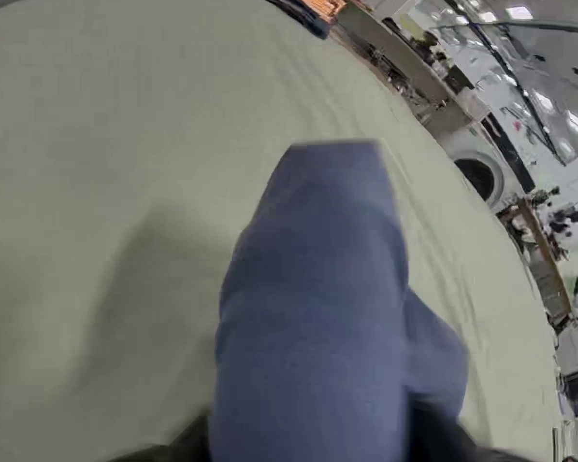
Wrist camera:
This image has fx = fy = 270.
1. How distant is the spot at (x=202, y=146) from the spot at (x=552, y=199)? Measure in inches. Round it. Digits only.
246
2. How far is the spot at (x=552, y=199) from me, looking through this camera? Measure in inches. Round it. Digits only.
145
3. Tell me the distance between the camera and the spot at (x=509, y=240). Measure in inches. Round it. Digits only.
38
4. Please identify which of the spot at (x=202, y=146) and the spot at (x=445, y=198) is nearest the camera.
spot at (x=202, y=146)
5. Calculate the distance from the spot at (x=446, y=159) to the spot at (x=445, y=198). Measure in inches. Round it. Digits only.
16
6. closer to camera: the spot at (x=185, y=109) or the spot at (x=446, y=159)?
spot at (x=185, y=109)
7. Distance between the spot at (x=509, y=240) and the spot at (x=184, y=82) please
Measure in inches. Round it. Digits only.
52
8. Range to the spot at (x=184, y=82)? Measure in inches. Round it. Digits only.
9
